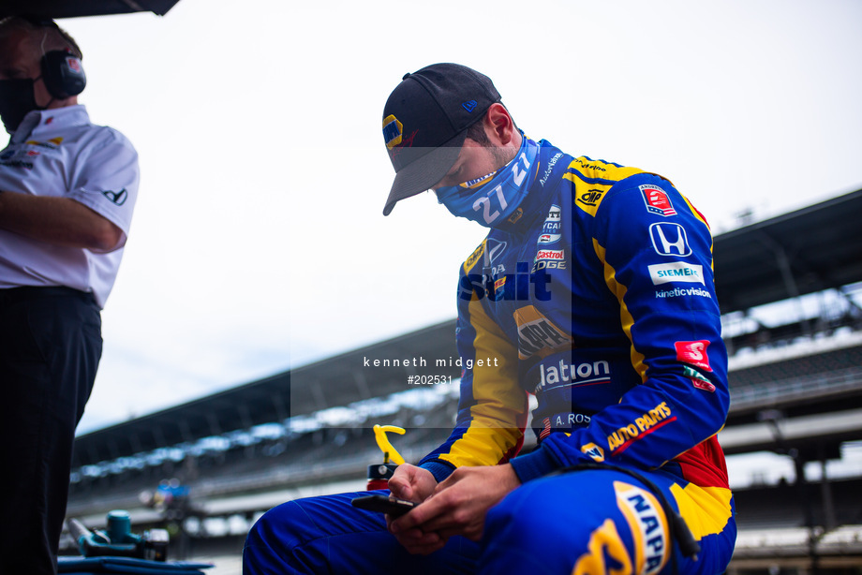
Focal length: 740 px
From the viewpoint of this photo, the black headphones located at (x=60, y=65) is 135 cm away.
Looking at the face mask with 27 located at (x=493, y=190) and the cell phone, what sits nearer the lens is the cell phone.
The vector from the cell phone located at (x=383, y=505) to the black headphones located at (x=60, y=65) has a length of 108 cm.
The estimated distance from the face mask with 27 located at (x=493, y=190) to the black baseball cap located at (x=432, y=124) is 12 cm.
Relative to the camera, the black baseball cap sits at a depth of 99 cm.
